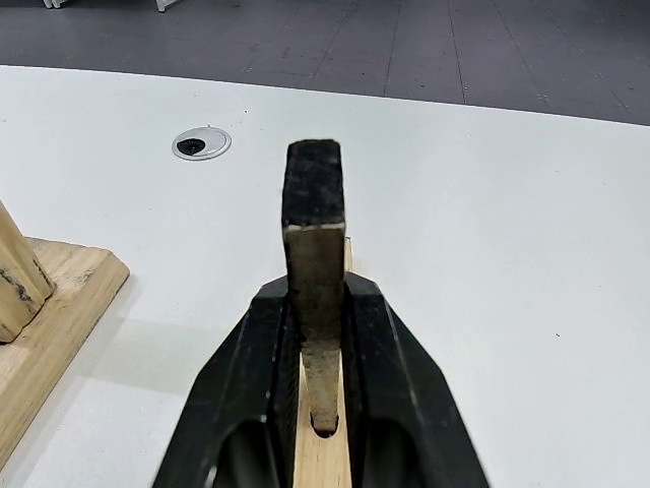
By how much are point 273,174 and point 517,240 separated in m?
0.212

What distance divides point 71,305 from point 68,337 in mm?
18

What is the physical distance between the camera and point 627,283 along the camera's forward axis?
8.53 inches

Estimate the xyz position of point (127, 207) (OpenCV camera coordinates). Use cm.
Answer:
(-16.2, -4.6, 25.8)

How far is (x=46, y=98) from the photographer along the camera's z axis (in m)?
0.368

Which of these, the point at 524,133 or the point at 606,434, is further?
the point at 524,133

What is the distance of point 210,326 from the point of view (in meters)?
0.194

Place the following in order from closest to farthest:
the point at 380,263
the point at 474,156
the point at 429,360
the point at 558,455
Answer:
the point at 429,360, the point at 558,455, the point at 380,263, the point at 474,156

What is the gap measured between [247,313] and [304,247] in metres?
0.023

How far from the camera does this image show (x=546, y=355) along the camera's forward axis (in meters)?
0.186

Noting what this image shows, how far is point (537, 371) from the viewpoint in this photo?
18.0cm

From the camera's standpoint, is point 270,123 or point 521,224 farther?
point 270,123

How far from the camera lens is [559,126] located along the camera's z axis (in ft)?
1.089

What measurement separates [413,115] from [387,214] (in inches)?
6.28

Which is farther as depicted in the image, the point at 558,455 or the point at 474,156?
the point at 474,156

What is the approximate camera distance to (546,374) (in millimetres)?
179

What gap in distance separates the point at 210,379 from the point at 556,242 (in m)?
0.272

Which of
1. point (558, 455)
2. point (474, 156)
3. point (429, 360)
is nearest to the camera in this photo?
point (429, 360)

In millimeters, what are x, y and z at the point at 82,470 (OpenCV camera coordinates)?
(-117, 101, 148)

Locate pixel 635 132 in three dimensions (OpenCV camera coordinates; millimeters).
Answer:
(339, -141, 328)

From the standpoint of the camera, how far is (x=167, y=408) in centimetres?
16.6

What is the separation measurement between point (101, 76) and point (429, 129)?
416 millimetres

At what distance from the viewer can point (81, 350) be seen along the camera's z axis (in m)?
0.184
